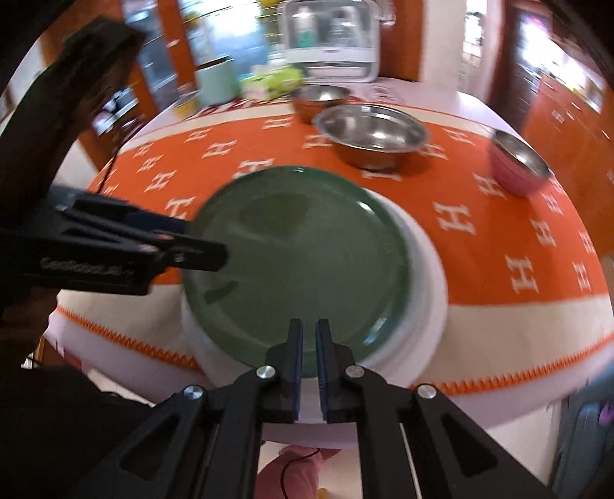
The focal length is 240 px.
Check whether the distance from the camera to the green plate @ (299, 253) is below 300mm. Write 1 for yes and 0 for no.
1
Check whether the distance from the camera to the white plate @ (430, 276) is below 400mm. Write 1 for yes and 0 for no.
1
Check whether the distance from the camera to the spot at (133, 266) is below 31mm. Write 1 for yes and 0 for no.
0
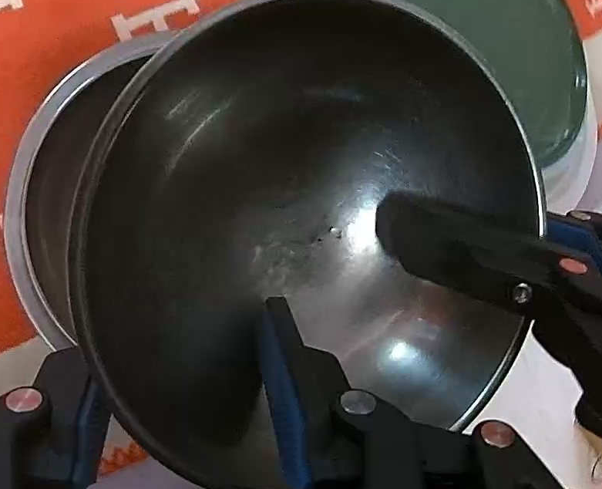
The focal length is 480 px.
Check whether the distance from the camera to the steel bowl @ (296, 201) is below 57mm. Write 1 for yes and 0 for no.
0
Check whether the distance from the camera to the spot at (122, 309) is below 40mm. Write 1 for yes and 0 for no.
0
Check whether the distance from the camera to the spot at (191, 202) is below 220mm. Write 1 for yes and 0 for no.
1
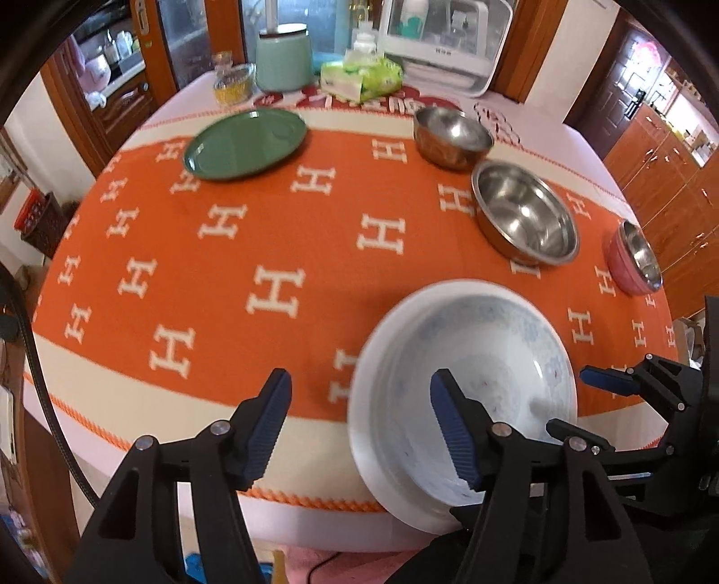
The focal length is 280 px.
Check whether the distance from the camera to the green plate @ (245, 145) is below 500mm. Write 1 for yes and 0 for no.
1
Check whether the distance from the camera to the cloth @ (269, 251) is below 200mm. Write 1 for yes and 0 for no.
0
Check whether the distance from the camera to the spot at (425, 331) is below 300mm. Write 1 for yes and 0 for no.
1
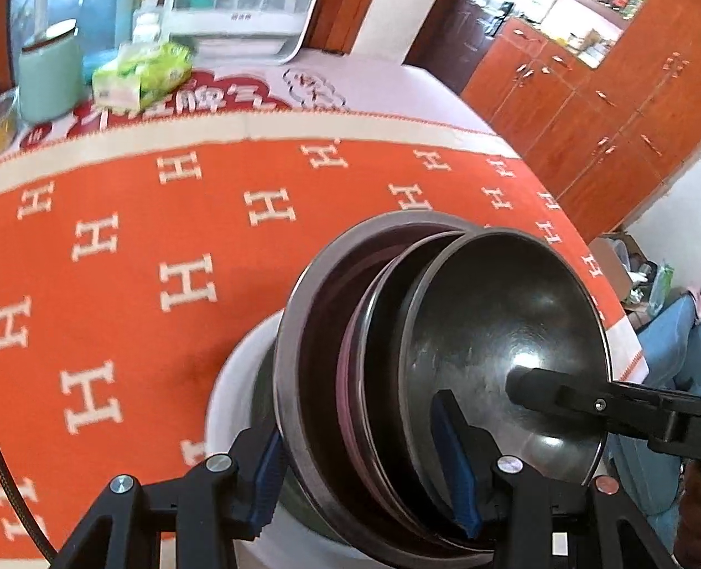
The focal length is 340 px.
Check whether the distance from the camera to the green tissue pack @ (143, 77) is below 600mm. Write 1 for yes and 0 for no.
1
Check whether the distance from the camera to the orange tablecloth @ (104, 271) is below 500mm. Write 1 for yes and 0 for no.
1
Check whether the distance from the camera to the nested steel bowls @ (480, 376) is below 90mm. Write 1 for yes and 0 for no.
0
